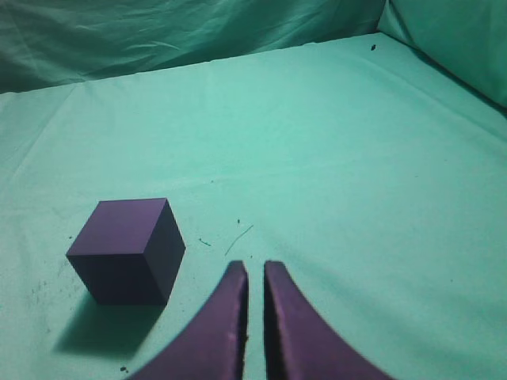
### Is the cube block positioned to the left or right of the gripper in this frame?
left

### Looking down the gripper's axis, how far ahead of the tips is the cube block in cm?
10.7

